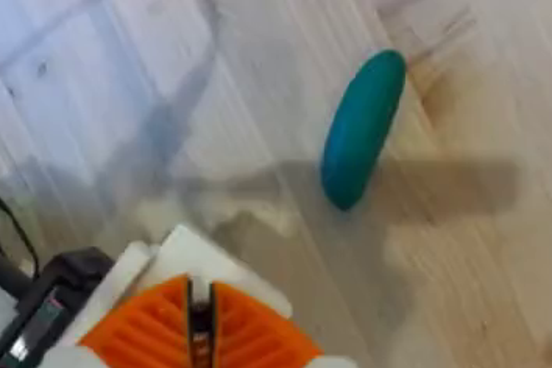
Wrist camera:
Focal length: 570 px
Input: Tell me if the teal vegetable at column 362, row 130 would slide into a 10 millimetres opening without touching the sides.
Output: No
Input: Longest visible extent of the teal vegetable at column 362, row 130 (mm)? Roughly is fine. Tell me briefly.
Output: 91 millimetres or so.
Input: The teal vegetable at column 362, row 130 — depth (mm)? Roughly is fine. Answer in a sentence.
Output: It's about 318 millimetres away.
